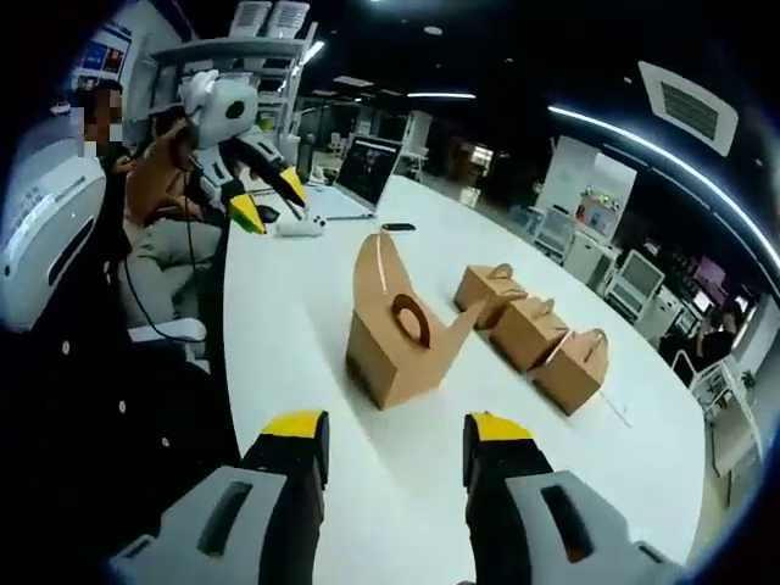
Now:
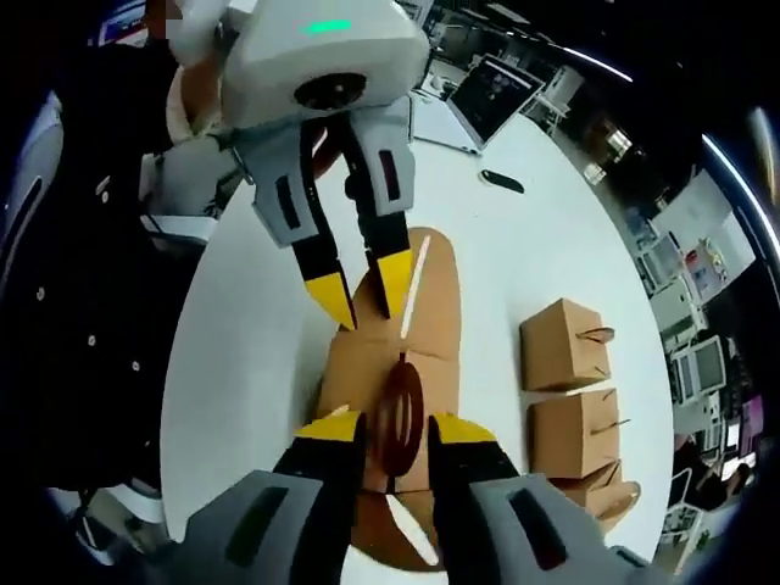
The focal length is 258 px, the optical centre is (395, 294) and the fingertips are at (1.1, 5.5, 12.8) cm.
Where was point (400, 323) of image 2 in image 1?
[381, 285]
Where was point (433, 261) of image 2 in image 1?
[385, 249]
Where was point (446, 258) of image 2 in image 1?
[392, 249]
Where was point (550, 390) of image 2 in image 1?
[494, 321]
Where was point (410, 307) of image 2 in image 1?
[382, 275]
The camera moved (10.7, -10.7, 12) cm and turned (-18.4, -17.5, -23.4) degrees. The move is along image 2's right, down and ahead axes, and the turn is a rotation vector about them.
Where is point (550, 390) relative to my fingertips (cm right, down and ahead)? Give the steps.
In image 1: (494, 321)
Lens distortion: too large to triangulate
Depth ~ 28.0 cm
Right of the camera ~ 20.5 cm
Down from the camera ~ 12.8 cm
Offset = (right, down, depth) - fingertips = (20.5, 12.8, 28.0) - (1.1, 5.5, 12.8) = (19.4, 7.3, 15.2) cm
Between the fingers? no
